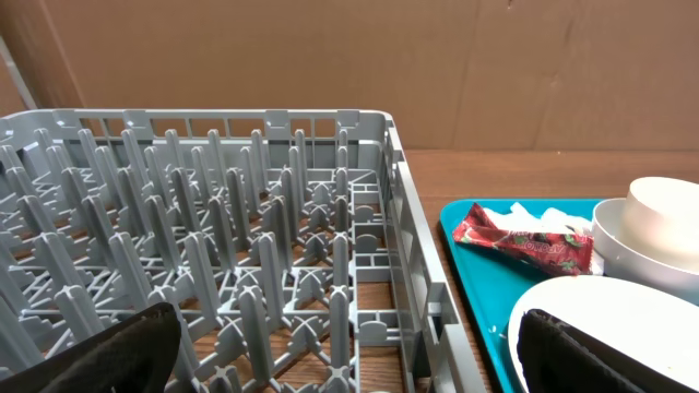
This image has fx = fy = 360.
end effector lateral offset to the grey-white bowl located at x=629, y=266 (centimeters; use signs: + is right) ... +24.5
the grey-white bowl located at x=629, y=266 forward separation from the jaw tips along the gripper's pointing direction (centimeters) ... 17.9
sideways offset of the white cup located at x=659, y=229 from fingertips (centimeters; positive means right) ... +25.1
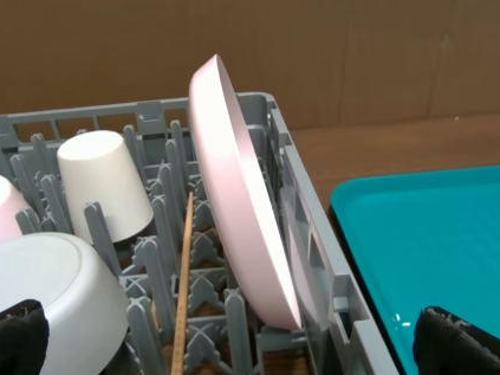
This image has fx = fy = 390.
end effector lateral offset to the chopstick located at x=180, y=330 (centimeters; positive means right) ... -3.6
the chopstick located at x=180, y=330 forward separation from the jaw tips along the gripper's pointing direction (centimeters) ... 12.2
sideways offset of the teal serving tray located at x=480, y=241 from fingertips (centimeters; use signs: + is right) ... +22.9
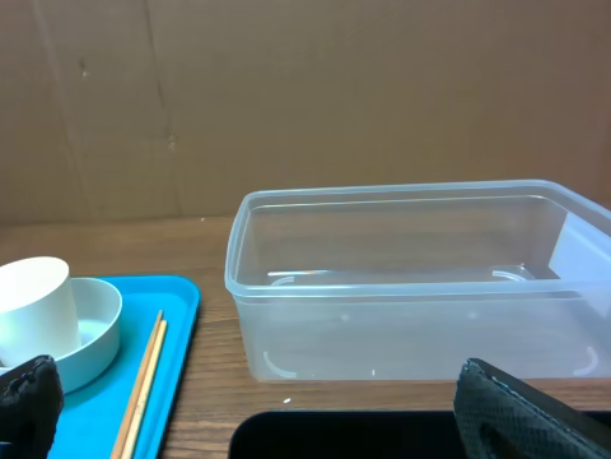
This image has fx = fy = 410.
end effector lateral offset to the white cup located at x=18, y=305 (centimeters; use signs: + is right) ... -18.7
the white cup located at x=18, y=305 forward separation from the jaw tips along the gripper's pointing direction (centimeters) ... 19.3
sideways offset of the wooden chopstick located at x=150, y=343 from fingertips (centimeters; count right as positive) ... -9.8
